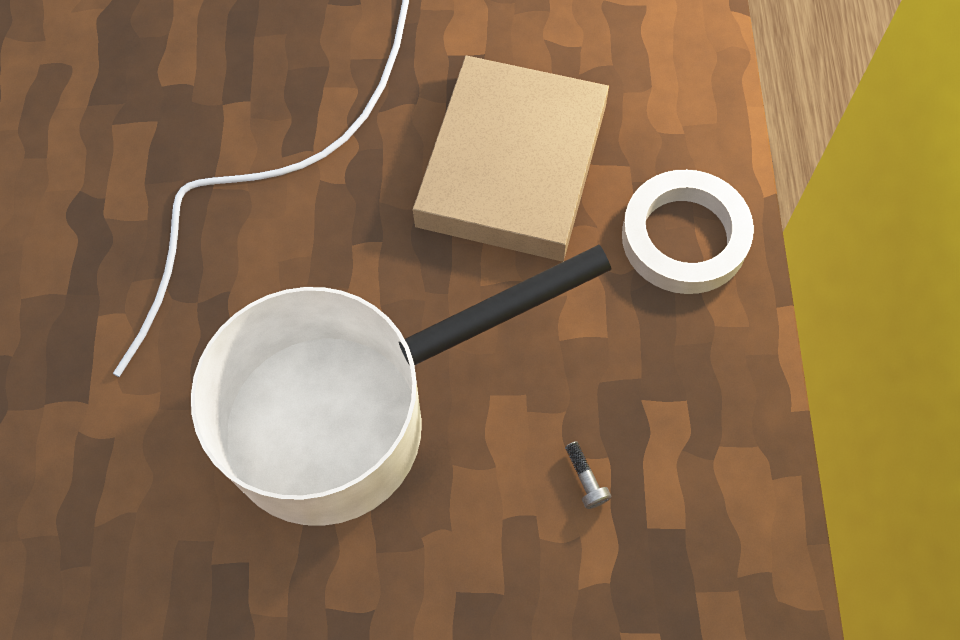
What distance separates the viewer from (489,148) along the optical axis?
0.946 m

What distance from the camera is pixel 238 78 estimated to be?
3.357 ft

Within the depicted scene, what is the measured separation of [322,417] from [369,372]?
0.055 metres

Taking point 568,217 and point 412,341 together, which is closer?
point 412,341

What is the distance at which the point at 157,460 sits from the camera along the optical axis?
0.868 metres

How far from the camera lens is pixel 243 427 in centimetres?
87.4

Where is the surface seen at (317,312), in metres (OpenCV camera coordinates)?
(-0.133, -0.006, 0.859)

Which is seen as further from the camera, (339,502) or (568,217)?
(568,217)

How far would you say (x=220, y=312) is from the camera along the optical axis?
0.922 metres

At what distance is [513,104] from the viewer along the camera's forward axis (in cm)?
96.5

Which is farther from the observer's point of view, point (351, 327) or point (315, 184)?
point (315, 184)

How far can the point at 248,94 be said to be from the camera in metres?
1.015

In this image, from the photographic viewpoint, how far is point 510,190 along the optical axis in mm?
928

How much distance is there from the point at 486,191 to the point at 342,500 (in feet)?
1.007

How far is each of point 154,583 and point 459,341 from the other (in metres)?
0.308

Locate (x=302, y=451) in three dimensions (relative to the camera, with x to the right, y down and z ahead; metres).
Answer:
(-0.146, 0.108, 0.865)

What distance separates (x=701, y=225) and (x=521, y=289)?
0.232 m
